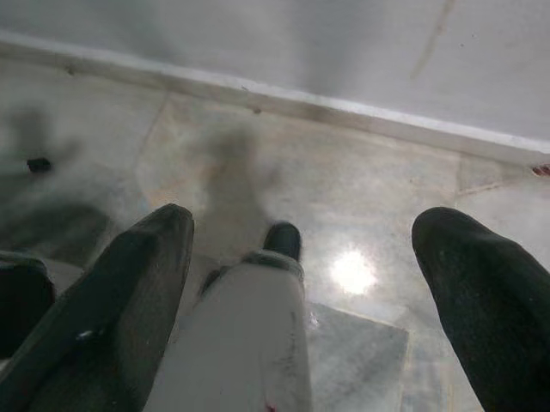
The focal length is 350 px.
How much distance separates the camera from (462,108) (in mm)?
492

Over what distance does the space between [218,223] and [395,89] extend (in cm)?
38.0

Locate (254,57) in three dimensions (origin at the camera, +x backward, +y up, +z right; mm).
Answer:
(-496, 206, -30)

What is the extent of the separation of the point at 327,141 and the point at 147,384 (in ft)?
2.01

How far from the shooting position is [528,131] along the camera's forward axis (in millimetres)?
517

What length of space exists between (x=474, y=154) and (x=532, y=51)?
29.1 centimetres

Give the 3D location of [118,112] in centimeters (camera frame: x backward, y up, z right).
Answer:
(-70.5, 18.2, -32.0)

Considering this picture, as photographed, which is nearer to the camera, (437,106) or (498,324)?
(498,324)

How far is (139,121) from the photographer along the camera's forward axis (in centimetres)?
69.6

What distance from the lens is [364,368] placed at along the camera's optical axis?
61.2cm

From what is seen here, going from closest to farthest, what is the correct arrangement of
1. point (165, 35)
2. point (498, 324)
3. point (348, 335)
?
point (498, 324) < point (165, 35) < point (348, 335)

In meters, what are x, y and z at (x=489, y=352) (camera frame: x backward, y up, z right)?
(-0.069, -0.030, 0.042)

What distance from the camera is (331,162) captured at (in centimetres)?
64.9

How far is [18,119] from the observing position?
2.500 feet

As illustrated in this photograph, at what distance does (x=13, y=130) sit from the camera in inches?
29.98

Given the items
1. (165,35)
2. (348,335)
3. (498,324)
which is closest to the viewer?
(498,324)

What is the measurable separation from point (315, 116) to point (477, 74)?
27.6 cm

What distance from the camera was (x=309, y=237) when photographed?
2.104 ft

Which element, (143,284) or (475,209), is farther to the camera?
(475,209)

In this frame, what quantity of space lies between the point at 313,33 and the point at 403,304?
1.540 ft

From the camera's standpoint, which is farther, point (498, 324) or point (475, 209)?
point (475, 209)

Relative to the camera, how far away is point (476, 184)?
24.64 inches
